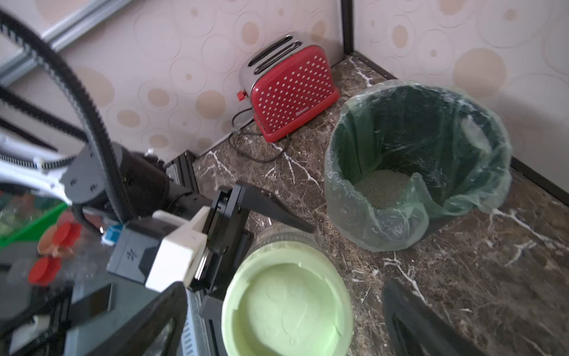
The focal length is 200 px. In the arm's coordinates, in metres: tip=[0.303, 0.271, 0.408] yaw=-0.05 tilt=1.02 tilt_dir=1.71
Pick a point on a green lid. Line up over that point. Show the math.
Green lid: at (287, 306)
Spot straight below the gripper: (299, 292)
Gap right in the image: about -0.008 m
Gap up in the image: about -0.005 m
Image right, in the arm's axes = (cos(yaw), sin(yaw)) = (cos(-0.05), sin(-0.05)) = (0.999, -0.050)
Image up, in the arm's axes = (-sin(yaw), cos(yaw)) = (0.050, 0.999)
Move = gap right * image right + gap up * image up = -0.008 * (0.999, -0.050) + (-0.005) * (0.050, 0.999) = (-0.008, -0.005) m
Target = tip + move = (0.303, 0.271) + (-0.008, -0.005) = (0.295, 0.266) m
Distance to move = sqrt((-0.008)^2 + (-0.005)^2) = 0.009 m
Lined up already (within 0.02 m)? 0.009 < 0.02, so yes
